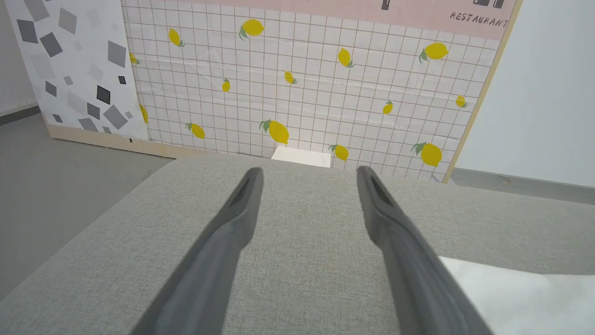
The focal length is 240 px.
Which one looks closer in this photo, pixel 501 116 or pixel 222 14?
pixel 222 14

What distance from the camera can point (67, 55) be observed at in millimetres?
897

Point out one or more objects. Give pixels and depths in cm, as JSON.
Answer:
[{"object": "wall panel", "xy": [305, 89], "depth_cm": 85.4}]

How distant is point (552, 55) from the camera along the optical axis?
0.824 m

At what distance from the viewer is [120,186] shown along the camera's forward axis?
919mm

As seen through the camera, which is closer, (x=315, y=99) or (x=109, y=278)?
(x=109, y=278)

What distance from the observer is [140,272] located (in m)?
0.232

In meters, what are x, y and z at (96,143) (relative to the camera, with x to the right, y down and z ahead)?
(-0.957, -0.115, 1.116)

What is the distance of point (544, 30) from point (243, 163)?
3.804ft

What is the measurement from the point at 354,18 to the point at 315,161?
1.617ft

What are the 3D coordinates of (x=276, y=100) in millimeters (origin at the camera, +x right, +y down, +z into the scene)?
(-79, -253, 890)

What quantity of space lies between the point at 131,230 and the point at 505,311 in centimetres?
39.8

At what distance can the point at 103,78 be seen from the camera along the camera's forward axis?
0.929 m

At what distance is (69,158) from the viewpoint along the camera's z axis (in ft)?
3.443

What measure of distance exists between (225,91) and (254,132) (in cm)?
18.9

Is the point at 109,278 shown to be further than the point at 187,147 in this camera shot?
No

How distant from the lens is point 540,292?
23.5cm

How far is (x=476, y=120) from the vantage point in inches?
38.62
